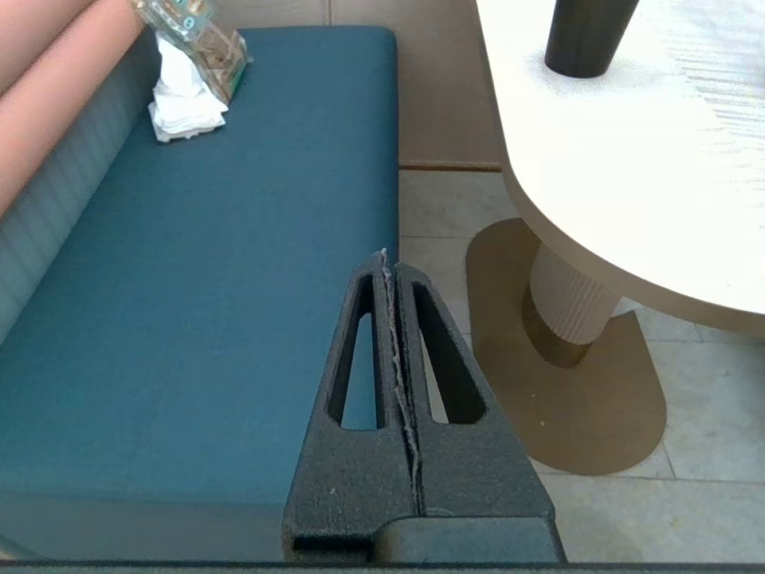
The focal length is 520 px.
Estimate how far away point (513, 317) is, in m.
1.249
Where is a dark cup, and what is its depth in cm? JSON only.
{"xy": [573, 45], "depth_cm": 47.9}
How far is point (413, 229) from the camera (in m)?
1.456
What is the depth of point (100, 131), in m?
0.876
